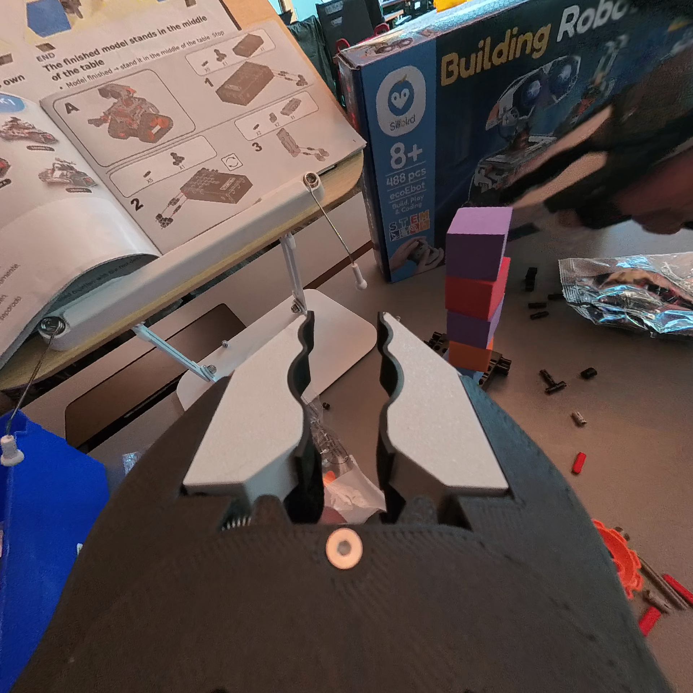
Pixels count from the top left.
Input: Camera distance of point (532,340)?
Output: About 11.3 inches.
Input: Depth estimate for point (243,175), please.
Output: About 8.5 inches.
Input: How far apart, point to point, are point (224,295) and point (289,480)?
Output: About 18.6 inches.
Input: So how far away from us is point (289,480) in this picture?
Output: About 2.8 inches.
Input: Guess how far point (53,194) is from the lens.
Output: About 6.5 inches.
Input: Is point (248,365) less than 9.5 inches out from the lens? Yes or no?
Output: Yes.
